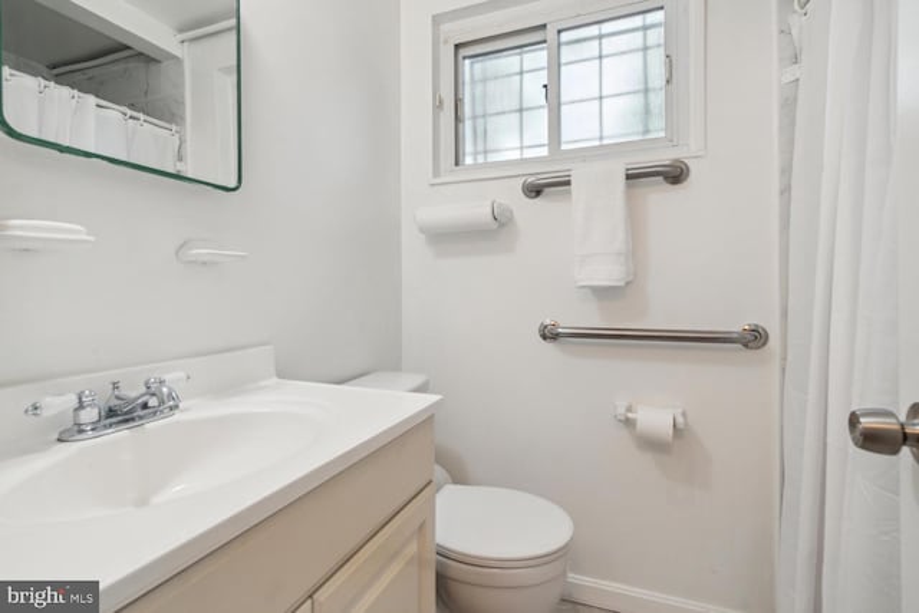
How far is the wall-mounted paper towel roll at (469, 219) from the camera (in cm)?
147.7
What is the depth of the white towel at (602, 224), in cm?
133.4
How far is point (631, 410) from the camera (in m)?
1.347
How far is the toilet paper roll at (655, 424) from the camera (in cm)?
128.0
